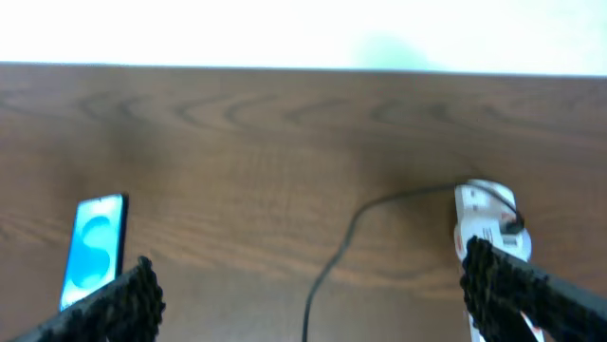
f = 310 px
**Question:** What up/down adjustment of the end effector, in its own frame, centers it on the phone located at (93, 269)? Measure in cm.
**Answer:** down by 22.3 cm

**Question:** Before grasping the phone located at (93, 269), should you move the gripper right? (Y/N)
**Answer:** N

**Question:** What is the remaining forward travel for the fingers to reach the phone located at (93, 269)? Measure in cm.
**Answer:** 24.5 cm

